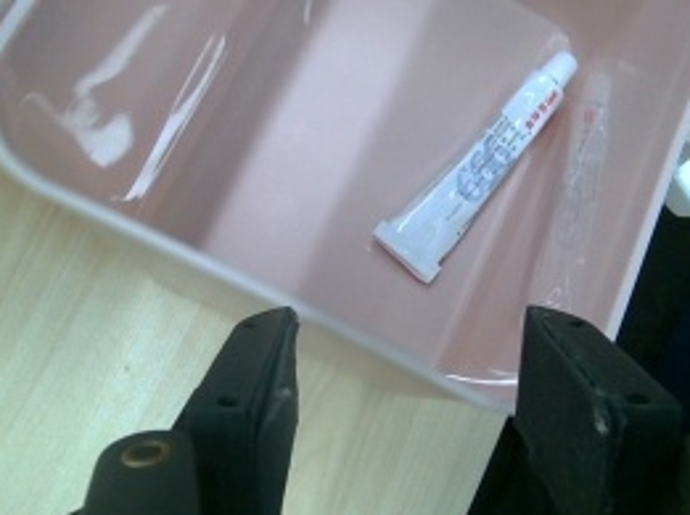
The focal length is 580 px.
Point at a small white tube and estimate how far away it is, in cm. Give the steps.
Location: (482, 165)
Endpoints: (398, 260), (561, 95)
Size in the image = √((561 - 398)² + (260 - 95)²) = 232 px
Physical size ≈ 11.2 cm
Distance from the camera = focal length · physical size / size in the image = 580 · 11.2 / 232 = 28.0 cm
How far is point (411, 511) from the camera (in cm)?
25.6
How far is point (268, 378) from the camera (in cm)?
8.4
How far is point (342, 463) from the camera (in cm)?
25.3
